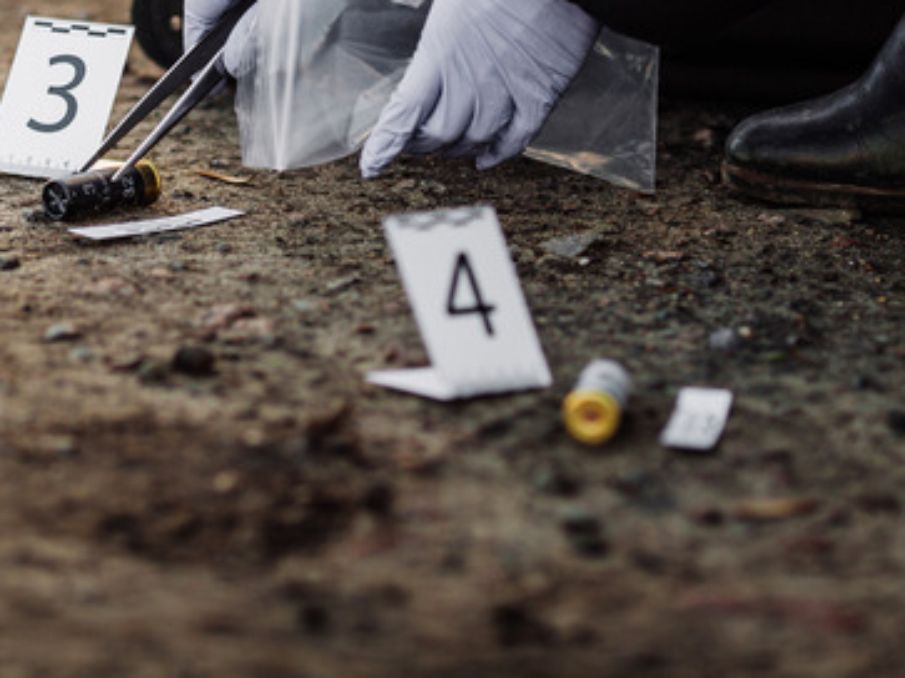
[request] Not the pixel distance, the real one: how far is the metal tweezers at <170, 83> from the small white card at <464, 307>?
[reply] 26 centimeters
